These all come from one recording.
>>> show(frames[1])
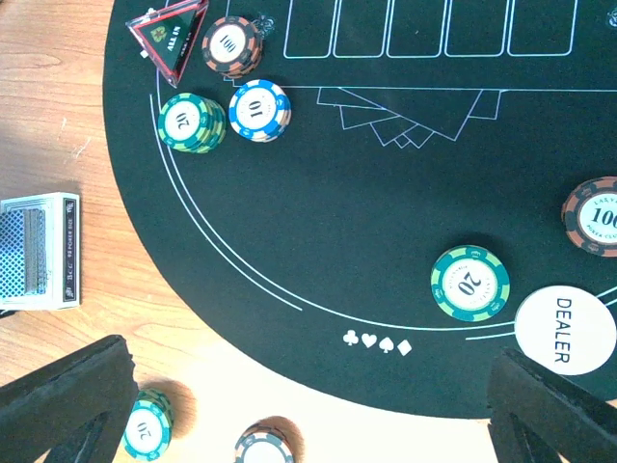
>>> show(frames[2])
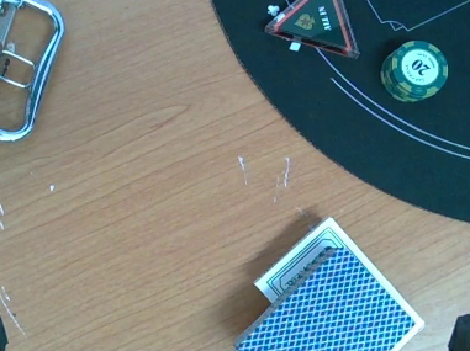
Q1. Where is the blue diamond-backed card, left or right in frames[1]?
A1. left

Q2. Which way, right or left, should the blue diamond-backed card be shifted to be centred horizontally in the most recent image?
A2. left

